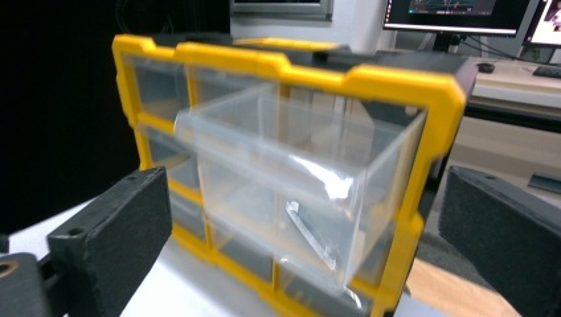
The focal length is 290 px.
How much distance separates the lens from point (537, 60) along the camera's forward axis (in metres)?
1.54

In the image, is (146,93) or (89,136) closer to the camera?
(146,93)

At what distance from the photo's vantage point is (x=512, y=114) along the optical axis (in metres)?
0.85

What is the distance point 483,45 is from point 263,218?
1972mm

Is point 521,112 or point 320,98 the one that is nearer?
point 320,98

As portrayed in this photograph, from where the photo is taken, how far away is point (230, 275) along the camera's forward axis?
0.42 m

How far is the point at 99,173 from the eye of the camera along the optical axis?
1.36 metres

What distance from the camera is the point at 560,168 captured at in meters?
1.17

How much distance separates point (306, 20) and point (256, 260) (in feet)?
4.52

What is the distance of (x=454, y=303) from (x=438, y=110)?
35.9 centimetres

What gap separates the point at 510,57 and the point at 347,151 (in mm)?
1900

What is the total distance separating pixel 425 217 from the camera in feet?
0.72

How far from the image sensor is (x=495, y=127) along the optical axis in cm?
120.6

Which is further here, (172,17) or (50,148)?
(172,17)

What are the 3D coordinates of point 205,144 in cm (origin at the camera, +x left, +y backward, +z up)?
(4.2, -16.4, 0.8)

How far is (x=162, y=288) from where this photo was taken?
0.40 m

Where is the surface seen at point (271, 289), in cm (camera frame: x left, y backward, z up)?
(1.0, -36.8, -16.8)

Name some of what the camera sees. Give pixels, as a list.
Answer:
- drawer (278, 192)
